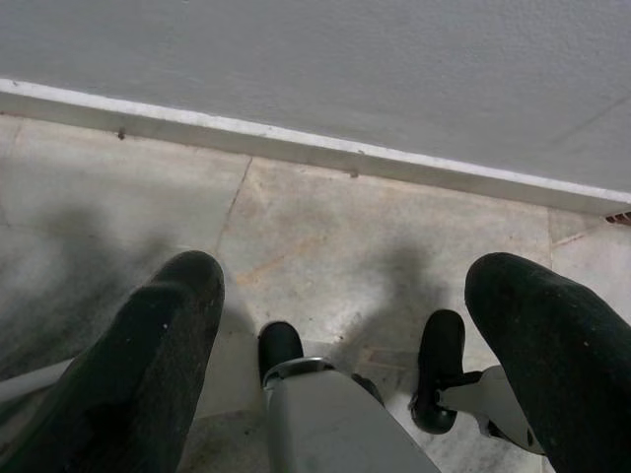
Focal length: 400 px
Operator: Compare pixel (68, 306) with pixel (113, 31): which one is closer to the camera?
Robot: pixel (113, 31)
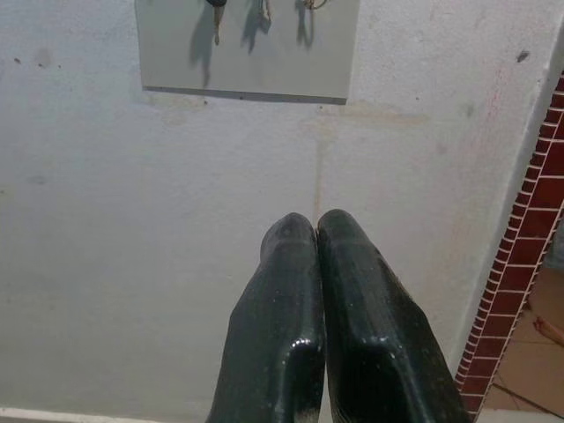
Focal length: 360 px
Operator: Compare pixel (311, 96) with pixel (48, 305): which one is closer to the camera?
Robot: pixel (311, 96)
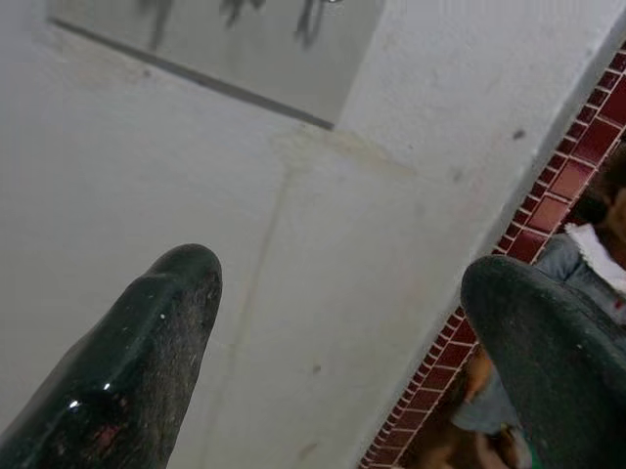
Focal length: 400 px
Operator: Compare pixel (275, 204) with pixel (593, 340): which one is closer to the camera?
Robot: pixel (593, 340)
